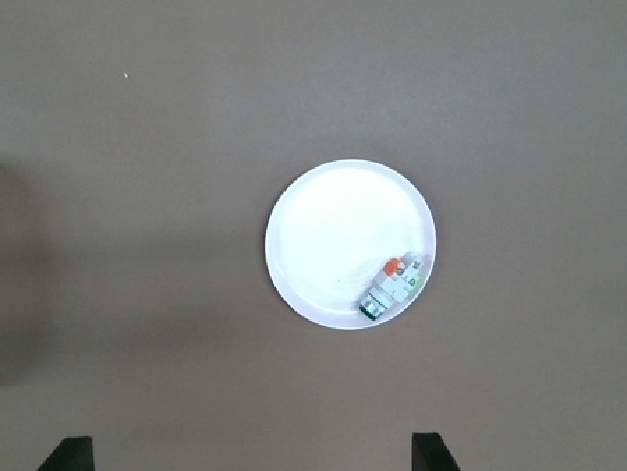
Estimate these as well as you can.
Is the white plate at 351,215 small enough across to fit a 35 cm opening? (Y/N)

Y

How far from the camera would you say the white plate at 351,215 is?

59.0 cm

